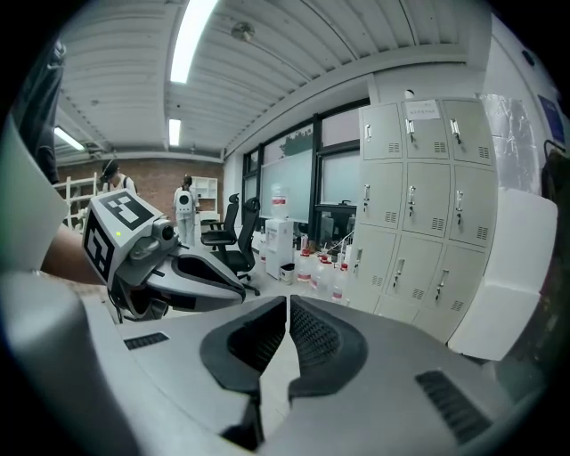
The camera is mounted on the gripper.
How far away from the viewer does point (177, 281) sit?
0.11 meters
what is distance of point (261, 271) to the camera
2.16 meters
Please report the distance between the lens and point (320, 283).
1.45 meters
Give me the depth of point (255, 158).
3.49 meters
